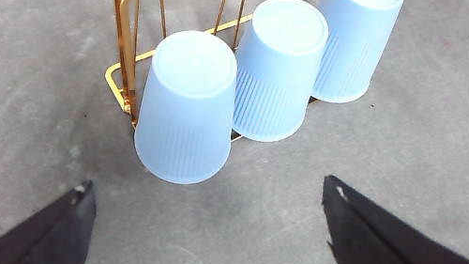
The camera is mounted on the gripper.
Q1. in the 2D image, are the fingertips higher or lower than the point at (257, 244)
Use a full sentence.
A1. The fingertips are higher in the 2D image.

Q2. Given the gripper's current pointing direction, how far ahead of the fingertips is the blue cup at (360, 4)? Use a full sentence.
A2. Counting only the direction the gripper points, the blue cup at (360, 4) is ahead of the jaw tips by 22.8 cm.

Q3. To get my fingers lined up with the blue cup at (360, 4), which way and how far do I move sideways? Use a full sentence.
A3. The side offset from the fingertips to the blue cup at (360, 4) works out to 11.5 cm to the right.

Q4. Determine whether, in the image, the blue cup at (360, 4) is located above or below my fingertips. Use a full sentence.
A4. In the image, the blue cup at (360, 4) is above the fingertips.

